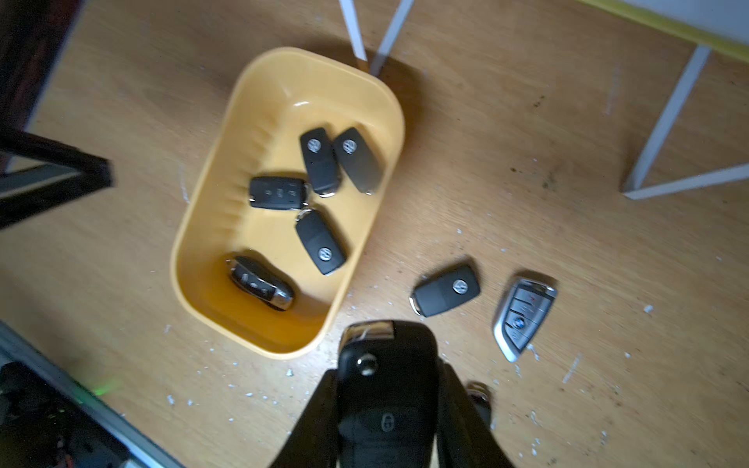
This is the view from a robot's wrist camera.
In real life, the black car key at column 316, row 234 is about 7 centimetres long.
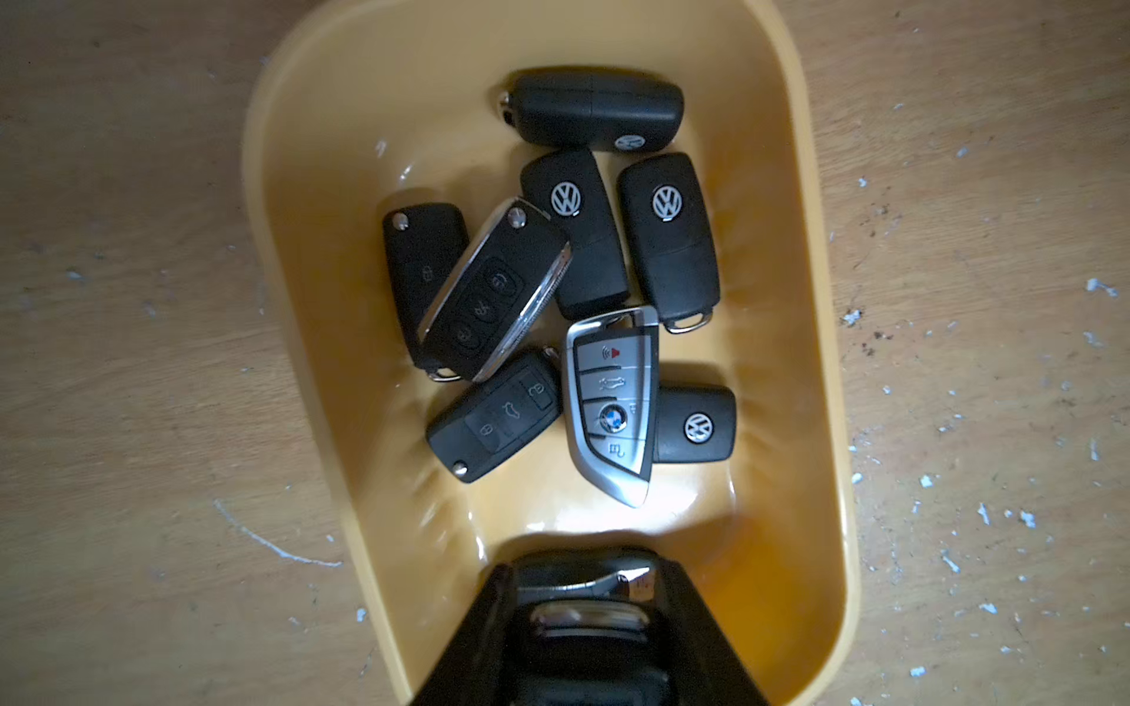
In real life, the chrome-trimmed car key at column 496, row 292 is about 7 centimetres long.
